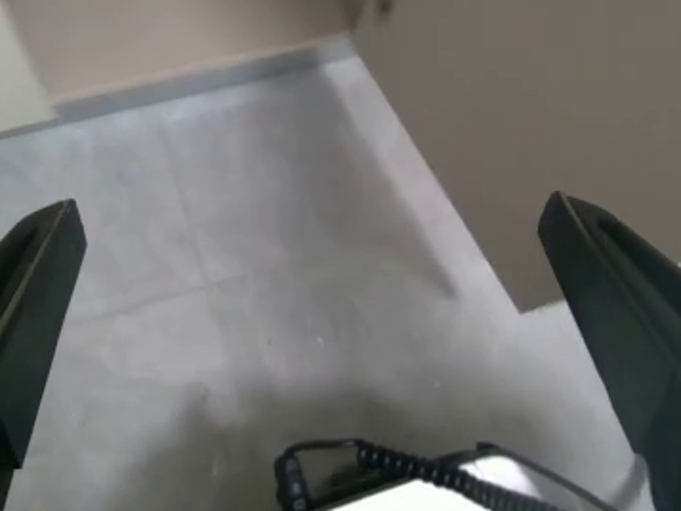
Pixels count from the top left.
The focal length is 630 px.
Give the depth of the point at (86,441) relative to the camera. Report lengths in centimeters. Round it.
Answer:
70 cm.
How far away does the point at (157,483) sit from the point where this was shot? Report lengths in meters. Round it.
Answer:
0.71 m.
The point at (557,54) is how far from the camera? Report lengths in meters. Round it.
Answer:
0.49 m.
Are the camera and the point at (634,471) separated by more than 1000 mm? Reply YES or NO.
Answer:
NO.
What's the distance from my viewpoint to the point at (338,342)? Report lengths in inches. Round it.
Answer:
31 in.
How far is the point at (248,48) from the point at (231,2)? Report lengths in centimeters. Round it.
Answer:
6 cm.
